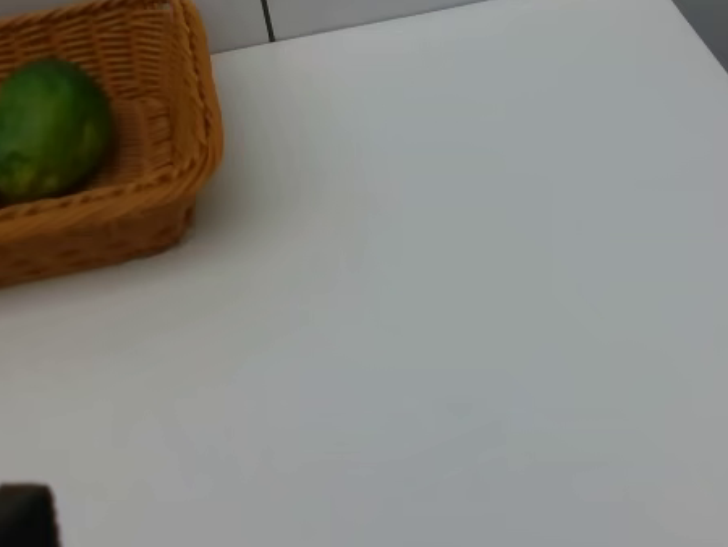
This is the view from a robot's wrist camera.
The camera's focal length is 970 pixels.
> Distance of the lime near (44,127) from the lens (inches)?
approx. 21.1 in
> Which object lies further away from the lens, the surface at (481,512) or the surface at (109,256)?
the surface at (109,256)
> Farther one, the surface at (411,361) or the surface at (689,16)?
the surface at (689,16)
> What's the z-distance of the surface at (128,468) from the camera (inches)?
approx. 17.9 in
> Work out how far the surface at (686,530) is from the camera's viewpoint. Report lengths in inches.
approx. 15.8 in
> What is the distance between the camera and the surface at (594,403) (inches)?
approx. 17.7 in
